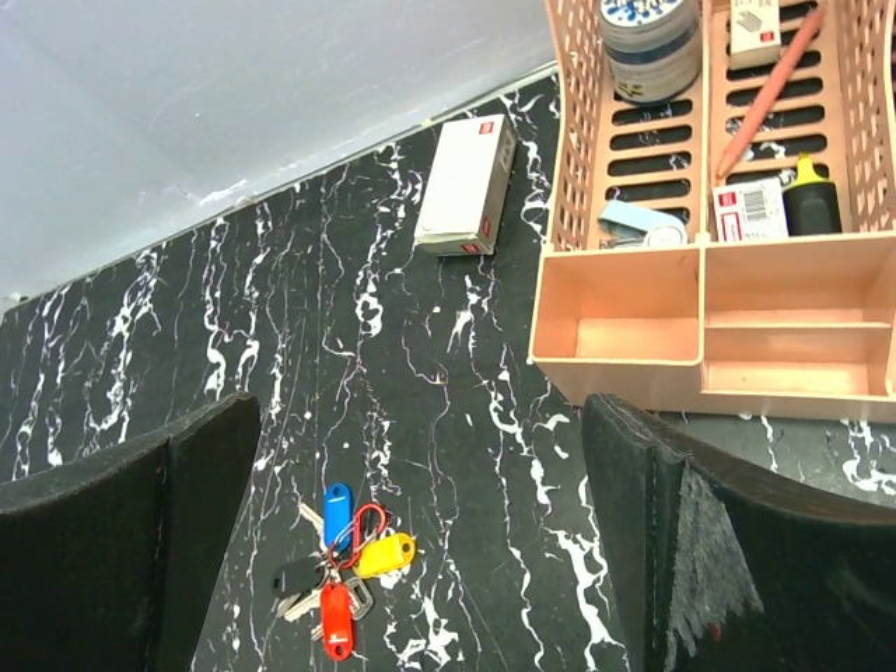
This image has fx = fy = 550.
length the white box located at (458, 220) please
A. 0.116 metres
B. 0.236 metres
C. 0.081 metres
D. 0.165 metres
A. 0.116 metres

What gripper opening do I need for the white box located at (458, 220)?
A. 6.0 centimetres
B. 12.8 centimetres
A. 6.0 centimetres

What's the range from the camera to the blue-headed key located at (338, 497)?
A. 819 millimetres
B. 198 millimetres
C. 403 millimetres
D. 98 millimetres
C. 403 millimetres

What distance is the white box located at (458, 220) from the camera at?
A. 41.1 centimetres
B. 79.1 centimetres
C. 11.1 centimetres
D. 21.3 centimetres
A. 41.1 centimetres

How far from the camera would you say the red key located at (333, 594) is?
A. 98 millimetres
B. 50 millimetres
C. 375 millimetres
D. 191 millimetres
C. 375 millimetres

